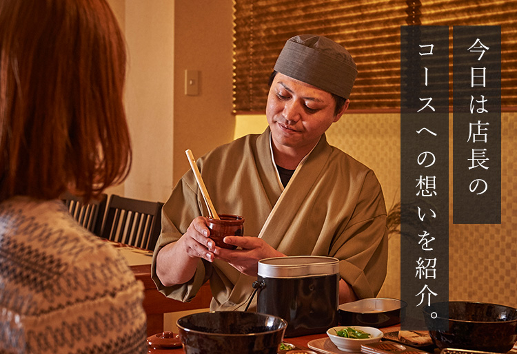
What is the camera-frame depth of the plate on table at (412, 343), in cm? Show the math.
Edges: (385, 333), (436, 347)
Real size parallel to the image plane ≈ 10.0 cm
Size in pixels = √((436 - 385)² + (347 - 333)²) = 53 px
Focal length ≈ 600 px
Distance from the camera = focal length × real size / size in pixels = 600 × 10.0 / 53 = 113.2 cm
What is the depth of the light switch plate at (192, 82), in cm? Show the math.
Edges: (192, 70), (191, 96)
Real size parallel to the image plane ≈ 14.5 cm
Size in pixels = √((192 - 191)² + (96 - 70)²) = 26 px
Distance from the camera = focal length × real size / size in pixels = 600 × 14.5 / 26 = 334.6 cm
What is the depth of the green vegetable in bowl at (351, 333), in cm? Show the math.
Edges: (336, 331), (370, 336)
Real size parallel to the image plane ≈ 6.6 cm
Size in pixels = √((370 - 336)² + (336 - 331)²) = 34 px
Distance from the camera = focal length × real size / size in pixels = 600 × 6.6 / 34 = 116.5 cm
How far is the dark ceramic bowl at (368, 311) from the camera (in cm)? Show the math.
Edges: (338, 306), (405, 306)
Real size parallel to the image plane ≈ 14.4 cm
Size in pixels = 405 - 338 = 67 px
Distance from the camera = focal length × real size / size in pixels = 600 × 14.4 / 67 = 129.0 cm
